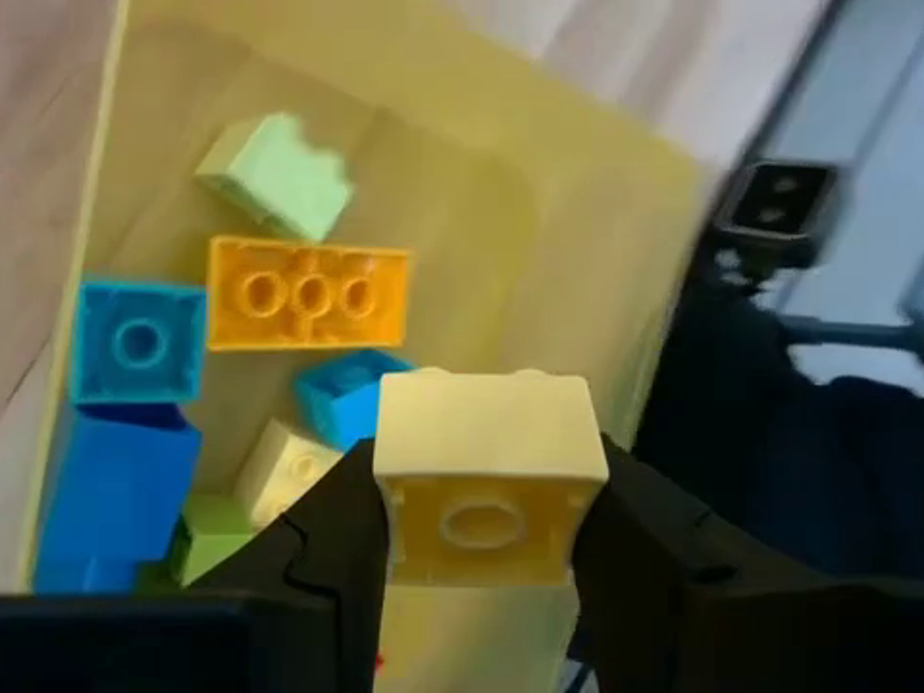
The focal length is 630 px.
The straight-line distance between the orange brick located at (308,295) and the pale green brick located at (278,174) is 4.0 cm.
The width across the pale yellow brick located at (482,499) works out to 3.1 cm.
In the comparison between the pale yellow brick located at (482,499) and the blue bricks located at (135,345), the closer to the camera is the pale yellow brick.
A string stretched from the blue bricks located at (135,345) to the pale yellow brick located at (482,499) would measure 11.6 cm.
